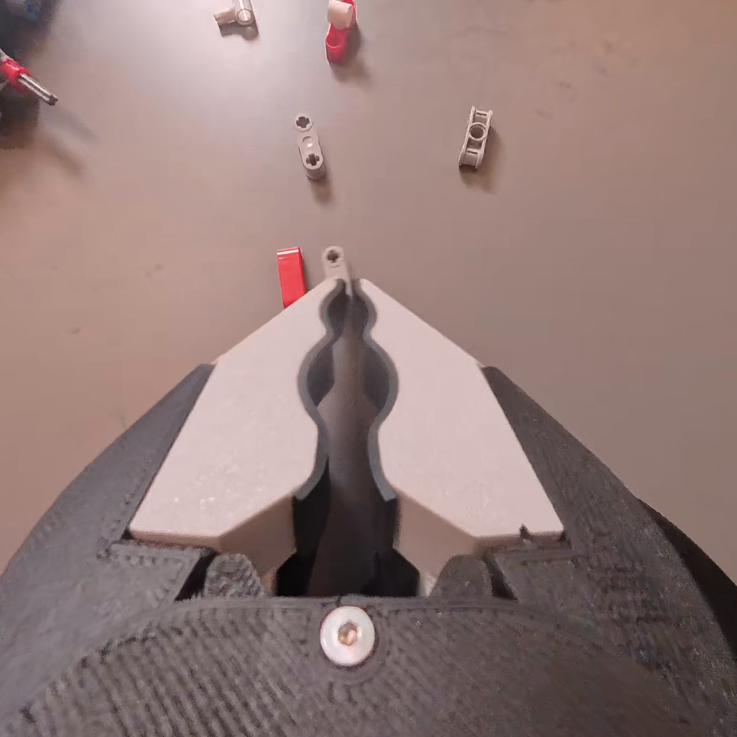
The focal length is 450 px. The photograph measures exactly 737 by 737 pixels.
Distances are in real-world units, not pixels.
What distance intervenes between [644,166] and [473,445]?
0.149 metres

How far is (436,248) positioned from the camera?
0.534ft

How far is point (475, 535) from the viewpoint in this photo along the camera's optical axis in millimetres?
68

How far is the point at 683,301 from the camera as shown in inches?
6.32

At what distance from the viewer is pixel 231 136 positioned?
0.167 meters

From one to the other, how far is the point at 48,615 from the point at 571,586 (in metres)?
0.065

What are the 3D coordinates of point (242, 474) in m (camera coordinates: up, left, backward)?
(-0.016, 0.020, -0.074)

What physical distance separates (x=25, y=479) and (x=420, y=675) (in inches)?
6.26

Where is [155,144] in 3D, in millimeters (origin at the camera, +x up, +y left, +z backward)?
(89, 84, -166)

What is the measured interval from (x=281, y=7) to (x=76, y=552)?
207 mm

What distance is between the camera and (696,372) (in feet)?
0.518

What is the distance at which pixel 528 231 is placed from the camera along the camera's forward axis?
0.163 m

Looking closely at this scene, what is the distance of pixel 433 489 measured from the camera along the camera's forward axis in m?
0.073

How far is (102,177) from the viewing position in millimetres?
165

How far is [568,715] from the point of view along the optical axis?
4.9 centimetres

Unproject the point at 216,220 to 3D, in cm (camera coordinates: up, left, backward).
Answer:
(5.7, 5.7, -16.3)
